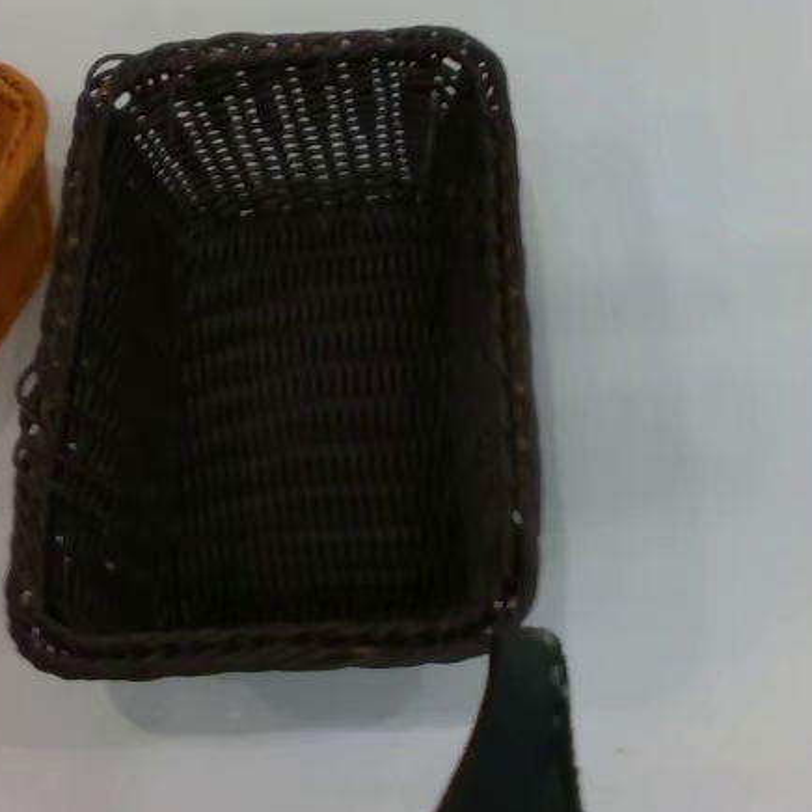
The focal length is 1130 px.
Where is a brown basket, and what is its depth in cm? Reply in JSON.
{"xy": [280, 460], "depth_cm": 53.5}
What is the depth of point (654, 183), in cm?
58.8
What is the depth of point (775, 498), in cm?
49.8
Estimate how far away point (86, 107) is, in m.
0.54
